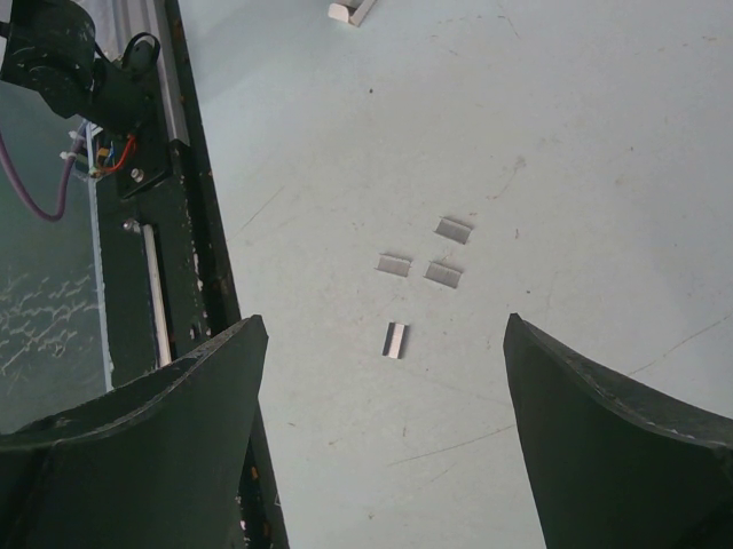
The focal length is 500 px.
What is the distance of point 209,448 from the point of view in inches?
4.06

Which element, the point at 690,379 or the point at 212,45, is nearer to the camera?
the point at 690,379

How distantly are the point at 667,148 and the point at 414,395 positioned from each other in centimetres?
24.5

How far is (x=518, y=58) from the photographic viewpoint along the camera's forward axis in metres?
0.389

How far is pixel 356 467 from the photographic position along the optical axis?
1.185ft

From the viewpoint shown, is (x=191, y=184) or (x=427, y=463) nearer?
(x=427, y=463)

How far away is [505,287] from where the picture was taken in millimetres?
348

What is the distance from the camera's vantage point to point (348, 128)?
443 mm

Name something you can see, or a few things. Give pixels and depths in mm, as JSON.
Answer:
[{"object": "staples", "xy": [442, 273], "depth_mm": 371}]

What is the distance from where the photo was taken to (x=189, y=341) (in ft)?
1.495

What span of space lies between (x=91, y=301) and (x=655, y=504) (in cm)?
56.1

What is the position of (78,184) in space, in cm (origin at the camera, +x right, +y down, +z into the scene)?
(-33.3, -10.4, 58.5)

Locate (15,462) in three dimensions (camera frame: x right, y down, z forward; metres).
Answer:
(-0.035, 0.019, 0.051)

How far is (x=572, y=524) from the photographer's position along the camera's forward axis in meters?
0.094

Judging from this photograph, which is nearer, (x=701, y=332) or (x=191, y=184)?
(x=701, y=332)

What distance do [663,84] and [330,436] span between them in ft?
1.156

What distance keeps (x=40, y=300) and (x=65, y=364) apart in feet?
0.310

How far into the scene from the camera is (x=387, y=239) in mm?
398
